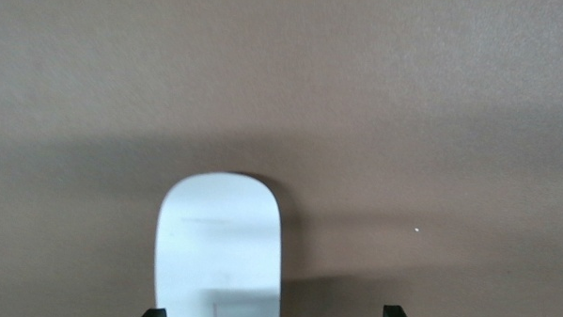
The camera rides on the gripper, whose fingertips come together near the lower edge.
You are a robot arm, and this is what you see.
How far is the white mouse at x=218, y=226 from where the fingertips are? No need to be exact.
Distance from the claw tips to the white mouse is estimated at 0.05m.
